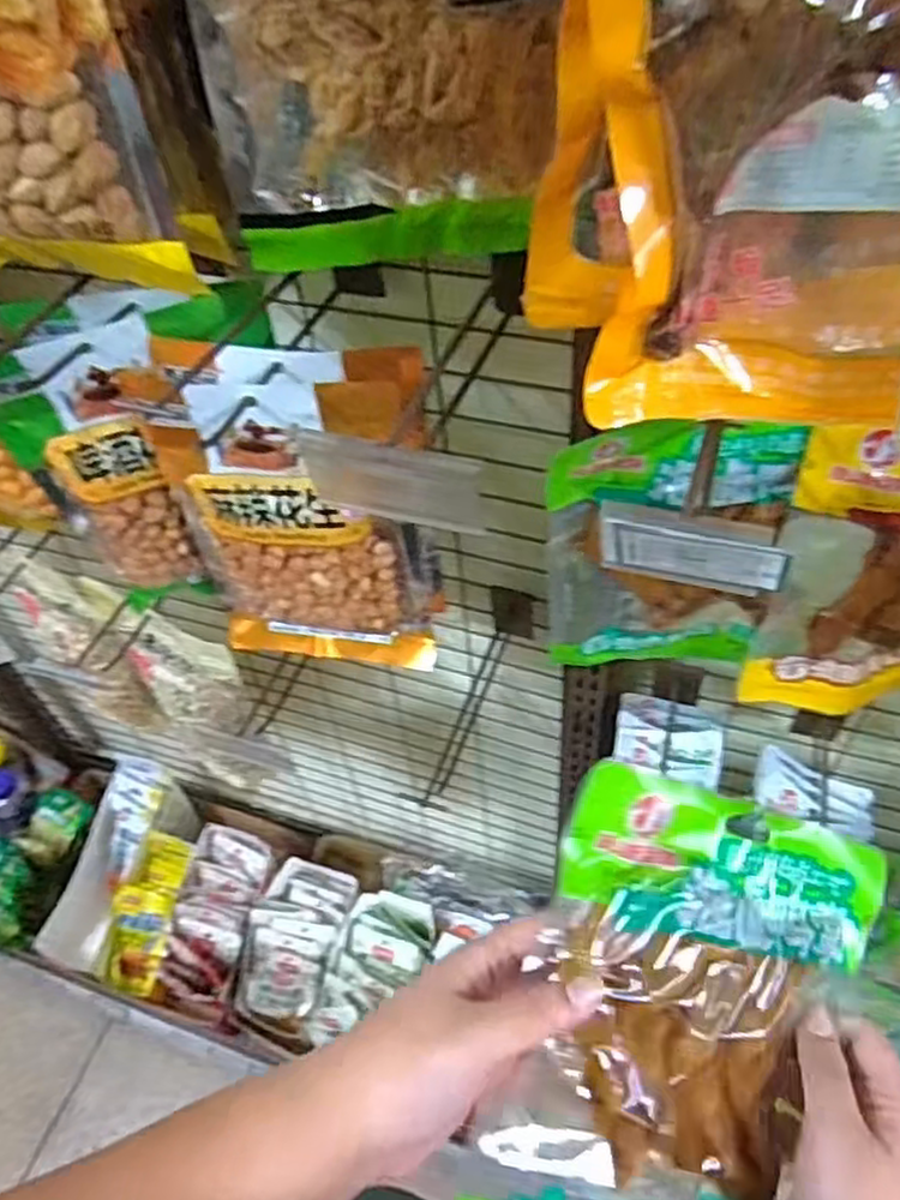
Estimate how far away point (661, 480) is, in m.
0.483
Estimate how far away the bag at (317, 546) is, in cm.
54.9
